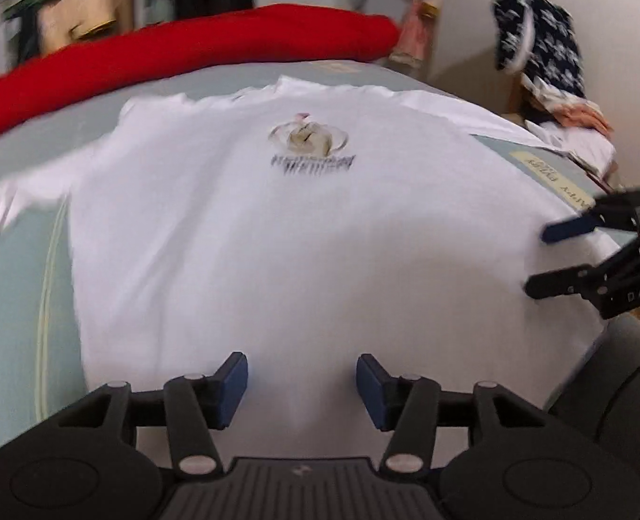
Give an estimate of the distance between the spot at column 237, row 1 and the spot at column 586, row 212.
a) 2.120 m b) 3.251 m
a)
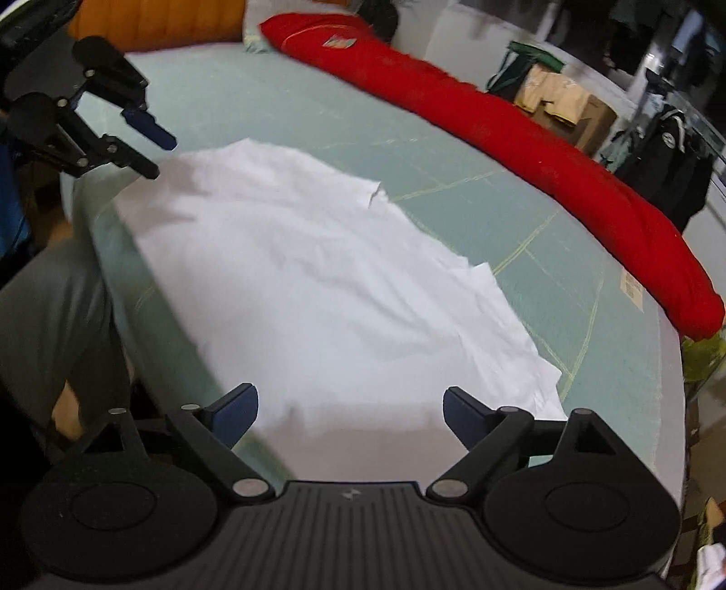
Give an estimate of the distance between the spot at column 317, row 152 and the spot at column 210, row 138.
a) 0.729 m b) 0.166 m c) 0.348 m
b)
